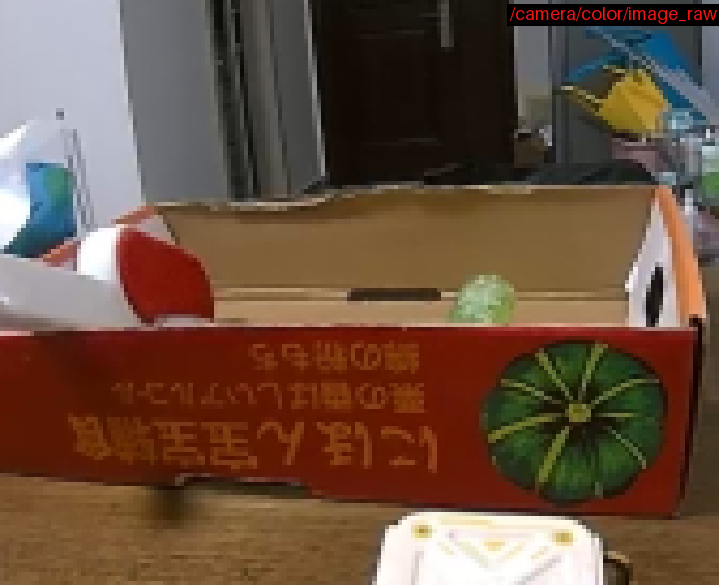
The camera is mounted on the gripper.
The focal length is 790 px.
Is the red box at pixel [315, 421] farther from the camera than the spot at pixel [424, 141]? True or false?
False
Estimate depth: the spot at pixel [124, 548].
27 cm
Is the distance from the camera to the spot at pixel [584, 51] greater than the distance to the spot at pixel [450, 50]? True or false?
False
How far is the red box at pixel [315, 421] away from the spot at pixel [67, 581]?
11 cm
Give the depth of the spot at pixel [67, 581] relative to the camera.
26 cm
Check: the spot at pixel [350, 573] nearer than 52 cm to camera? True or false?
True
